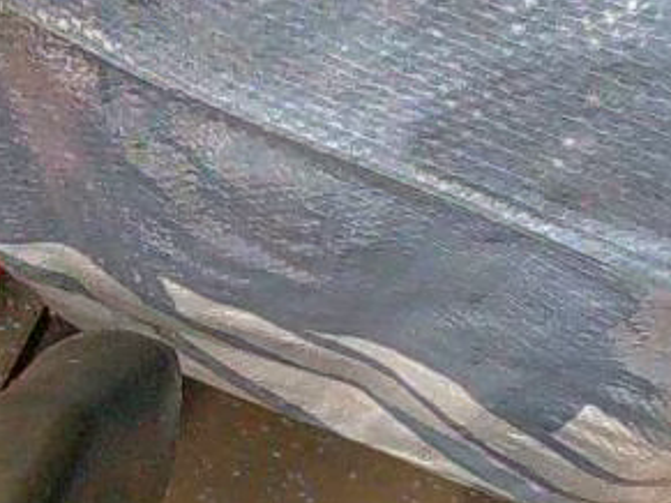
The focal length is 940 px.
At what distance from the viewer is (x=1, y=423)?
0.240 ft

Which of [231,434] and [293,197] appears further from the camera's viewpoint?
[231,434]

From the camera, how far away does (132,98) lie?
0.191m

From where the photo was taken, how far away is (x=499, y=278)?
195mm

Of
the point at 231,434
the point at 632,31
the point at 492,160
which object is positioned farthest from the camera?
the point at 231,434

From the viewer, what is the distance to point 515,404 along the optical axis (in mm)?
263

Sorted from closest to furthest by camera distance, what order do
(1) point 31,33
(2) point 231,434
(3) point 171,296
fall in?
(1) point 31,33, (3) point 171,296, (2) point 231,434

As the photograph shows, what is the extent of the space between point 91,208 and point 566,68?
172mm

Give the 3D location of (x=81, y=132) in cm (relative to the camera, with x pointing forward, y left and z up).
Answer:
(21.7, 5.8, 2.7)

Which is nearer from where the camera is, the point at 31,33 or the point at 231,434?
the point at 31,33

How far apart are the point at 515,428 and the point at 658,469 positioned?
4.3cm

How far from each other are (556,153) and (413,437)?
0.225m

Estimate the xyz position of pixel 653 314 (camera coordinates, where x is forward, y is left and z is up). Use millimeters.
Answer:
(181, -63, -12)

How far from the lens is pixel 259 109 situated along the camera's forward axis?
169 millimetres

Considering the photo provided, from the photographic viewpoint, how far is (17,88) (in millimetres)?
225

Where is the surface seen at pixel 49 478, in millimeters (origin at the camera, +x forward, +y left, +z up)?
(67, 21, -16)

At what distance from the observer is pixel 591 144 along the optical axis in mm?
146

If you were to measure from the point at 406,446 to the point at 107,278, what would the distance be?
13.6 cm

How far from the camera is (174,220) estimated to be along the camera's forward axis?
238 millimetres

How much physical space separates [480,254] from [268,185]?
47mm

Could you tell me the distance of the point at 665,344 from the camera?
19.0cm

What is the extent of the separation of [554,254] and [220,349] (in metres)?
0.202

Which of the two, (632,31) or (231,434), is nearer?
(632,31)
